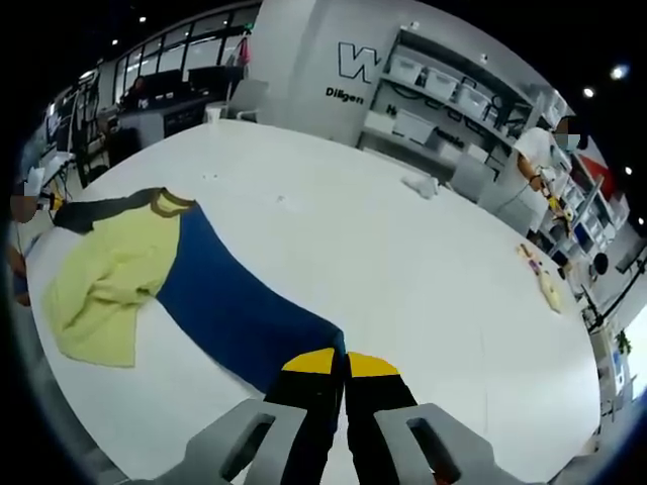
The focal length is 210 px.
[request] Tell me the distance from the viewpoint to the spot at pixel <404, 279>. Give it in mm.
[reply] 385 mm
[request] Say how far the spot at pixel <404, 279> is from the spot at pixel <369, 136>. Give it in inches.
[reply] 88.1 in
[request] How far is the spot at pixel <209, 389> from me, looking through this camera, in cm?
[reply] 17.7 cm
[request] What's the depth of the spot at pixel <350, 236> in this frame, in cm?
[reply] 42.9 cm
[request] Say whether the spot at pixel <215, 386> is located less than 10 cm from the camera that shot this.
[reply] no
